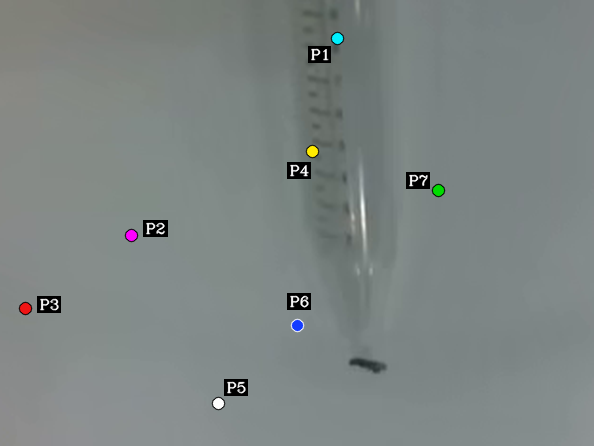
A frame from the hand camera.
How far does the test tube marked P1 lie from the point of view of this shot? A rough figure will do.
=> 236 mm.
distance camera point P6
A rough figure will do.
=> 250 mm.
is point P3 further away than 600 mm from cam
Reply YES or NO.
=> NO.
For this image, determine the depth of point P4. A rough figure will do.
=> 241 mm.
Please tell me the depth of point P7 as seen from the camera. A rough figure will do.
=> 242 mm.
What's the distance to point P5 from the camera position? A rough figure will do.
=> 256 mm.
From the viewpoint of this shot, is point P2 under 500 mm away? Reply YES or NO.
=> YES.
